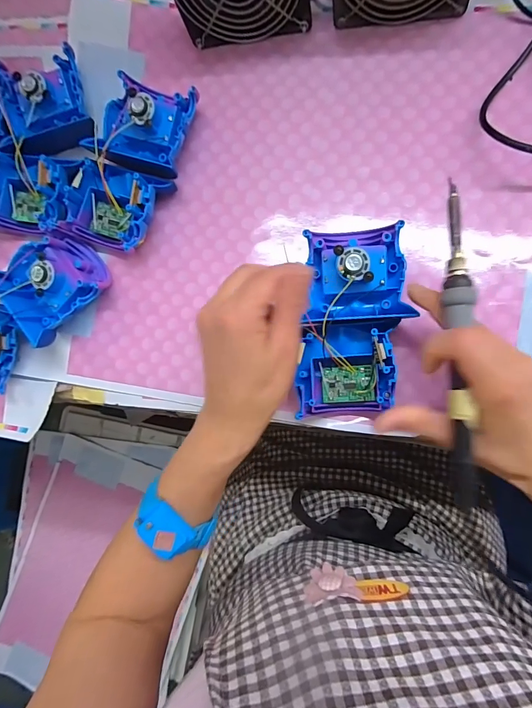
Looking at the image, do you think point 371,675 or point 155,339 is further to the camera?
point 155,339

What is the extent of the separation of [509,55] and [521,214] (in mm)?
146

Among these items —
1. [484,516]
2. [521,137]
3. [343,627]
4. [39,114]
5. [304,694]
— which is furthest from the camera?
[484,516]

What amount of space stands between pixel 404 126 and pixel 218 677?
0.433 meters

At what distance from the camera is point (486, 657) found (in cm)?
18.8

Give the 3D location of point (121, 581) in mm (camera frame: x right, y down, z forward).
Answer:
(-107, 169, 278)

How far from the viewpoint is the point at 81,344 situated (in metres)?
0.384

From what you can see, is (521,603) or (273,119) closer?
(521,603)

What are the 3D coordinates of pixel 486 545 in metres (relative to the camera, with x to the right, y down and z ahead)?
(0.265, 0.230, 0.421)

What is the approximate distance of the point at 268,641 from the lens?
0.206m

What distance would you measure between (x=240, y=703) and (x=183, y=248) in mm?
343

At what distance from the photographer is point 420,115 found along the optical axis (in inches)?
13.16

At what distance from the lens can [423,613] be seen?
0.215 metres

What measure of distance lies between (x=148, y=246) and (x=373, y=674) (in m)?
0.376

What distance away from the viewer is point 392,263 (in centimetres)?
30.9

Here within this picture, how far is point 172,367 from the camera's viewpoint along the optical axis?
36.6cm

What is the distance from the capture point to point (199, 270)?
368 mm

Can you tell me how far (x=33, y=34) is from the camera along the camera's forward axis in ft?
1.420

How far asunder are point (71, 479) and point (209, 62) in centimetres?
85.5

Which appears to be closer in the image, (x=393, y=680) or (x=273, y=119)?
(x=393, y=680)

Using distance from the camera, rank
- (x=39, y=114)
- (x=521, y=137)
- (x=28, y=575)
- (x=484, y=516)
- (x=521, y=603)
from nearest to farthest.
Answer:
(x=521, y=603)
(x=521, y=137)
(x=39, y=114)
(x=484, y=516)
(x=28, y=575)

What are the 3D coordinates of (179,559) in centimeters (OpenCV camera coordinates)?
(-6.9, 16.6, 29.9)

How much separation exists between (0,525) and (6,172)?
110.7cm
